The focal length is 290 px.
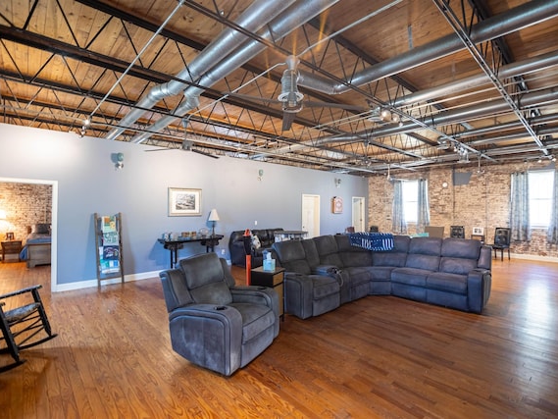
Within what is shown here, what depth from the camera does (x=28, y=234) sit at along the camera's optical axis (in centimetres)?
940

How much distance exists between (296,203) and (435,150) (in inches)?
190

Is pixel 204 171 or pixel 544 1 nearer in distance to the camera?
pixel 544 1

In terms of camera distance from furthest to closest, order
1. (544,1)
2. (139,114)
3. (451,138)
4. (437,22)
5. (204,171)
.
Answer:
(204,171) > (451,138) > (139,114) > (437,22) > (544,1)

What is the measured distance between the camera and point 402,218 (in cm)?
1195

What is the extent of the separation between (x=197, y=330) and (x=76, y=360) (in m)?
1.34

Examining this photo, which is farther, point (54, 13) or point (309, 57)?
point (309, 57)

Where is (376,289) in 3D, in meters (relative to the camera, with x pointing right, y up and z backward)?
(1.72, -1.42, -5.05)

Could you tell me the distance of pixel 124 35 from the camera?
3387 millimetres

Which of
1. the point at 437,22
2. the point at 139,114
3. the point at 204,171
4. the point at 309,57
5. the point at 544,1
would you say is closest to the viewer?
the point at 544,1

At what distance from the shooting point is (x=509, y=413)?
2.10 m

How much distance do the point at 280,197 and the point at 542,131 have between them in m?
6.54

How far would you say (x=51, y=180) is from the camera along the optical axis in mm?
5420

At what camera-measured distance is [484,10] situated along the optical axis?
2.77 m

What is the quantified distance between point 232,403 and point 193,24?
3.65 metres

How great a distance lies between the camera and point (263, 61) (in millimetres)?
3889

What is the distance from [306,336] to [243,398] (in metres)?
1.29

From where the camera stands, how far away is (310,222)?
34.7ft

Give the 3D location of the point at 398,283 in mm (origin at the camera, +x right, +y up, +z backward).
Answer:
(2064, -1266, -4913)

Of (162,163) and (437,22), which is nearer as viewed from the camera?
(437,22)

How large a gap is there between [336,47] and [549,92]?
318 centimetres

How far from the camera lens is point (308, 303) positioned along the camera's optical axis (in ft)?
13.0

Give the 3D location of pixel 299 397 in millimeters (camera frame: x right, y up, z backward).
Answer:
(169, -1510, -2317)
